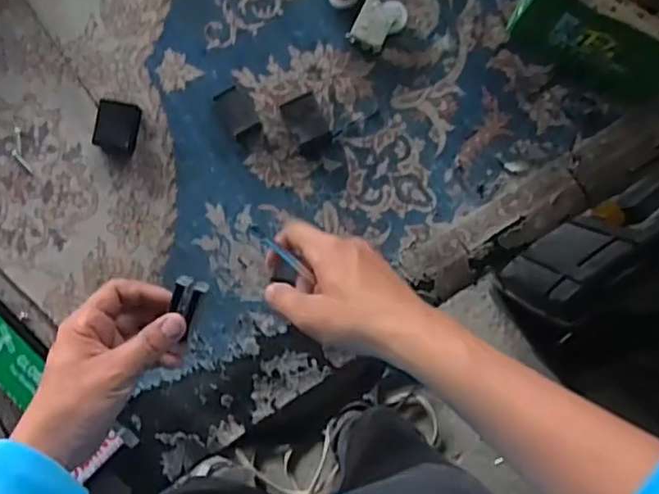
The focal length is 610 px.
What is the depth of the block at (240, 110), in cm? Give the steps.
Opposite edges: (224, 90), (250, 134)
Physical size ≈ 4.6 cm
Apparent size = √((250 − 224)² + (134 − 90)²) = 51 px
Depth = focal length × physical size / apparent size = 610 × 4.6 / 51 = 55.0 cm
